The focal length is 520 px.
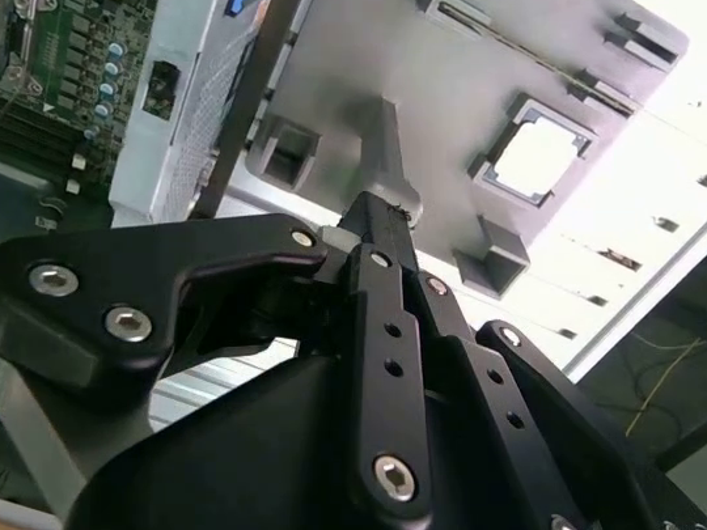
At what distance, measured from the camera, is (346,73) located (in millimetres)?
327

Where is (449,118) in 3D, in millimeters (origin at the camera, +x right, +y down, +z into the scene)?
(64, -97, 342)

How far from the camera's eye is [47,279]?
70 millimetres

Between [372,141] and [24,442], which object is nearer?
[24,442]

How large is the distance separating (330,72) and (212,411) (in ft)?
0.965

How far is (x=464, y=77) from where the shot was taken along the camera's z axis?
328 mm

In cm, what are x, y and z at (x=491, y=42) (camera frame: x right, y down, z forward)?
(8.5, -13.7, 31.6)

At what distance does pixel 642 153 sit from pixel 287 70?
0.251 meters

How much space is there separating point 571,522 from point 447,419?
0.98 inches

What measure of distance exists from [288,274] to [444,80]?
0.862 ft

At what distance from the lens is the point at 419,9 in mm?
306

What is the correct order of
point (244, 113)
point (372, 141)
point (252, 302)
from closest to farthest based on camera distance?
point (252, 302) < point (372, 141) < point (244, 113)

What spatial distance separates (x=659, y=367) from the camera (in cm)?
156.8

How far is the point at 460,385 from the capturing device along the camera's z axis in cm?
9.4

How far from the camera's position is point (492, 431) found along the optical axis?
3.16 inches

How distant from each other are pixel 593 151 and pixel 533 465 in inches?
12.82

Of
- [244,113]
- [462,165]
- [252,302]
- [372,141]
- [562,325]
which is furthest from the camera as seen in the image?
[562,325]

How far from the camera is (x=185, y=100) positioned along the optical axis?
0.177 meters

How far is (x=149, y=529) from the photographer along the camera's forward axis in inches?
2.06

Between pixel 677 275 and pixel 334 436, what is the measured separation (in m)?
0.431

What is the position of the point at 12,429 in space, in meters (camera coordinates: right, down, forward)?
(-0.048, 0.023, 0.071)

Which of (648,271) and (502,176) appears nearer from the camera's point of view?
(502,176)

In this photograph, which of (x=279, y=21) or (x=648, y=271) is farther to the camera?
(x=648, y=271)
